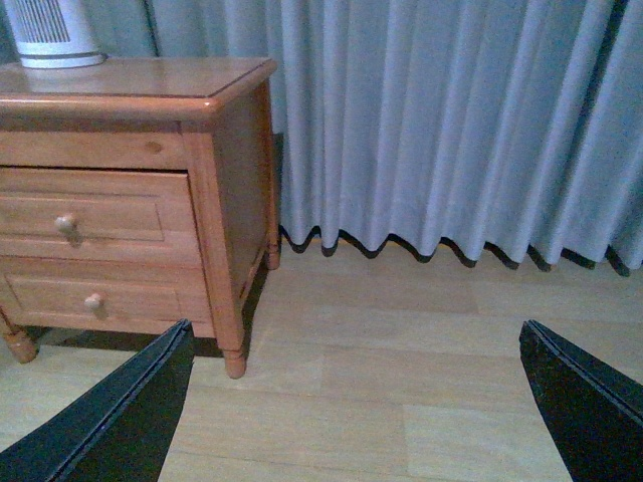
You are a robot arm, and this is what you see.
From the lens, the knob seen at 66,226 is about 550 millimeters away.
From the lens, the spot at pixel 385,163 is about 945 millimeters away.
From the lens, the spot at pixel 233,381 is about 746 millimeters away.
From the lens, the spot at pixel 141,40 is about 821 millimeters away.
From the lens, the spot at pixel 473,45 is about 790 millimeters away.
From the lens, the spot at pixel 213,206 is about 520 millimeters away.
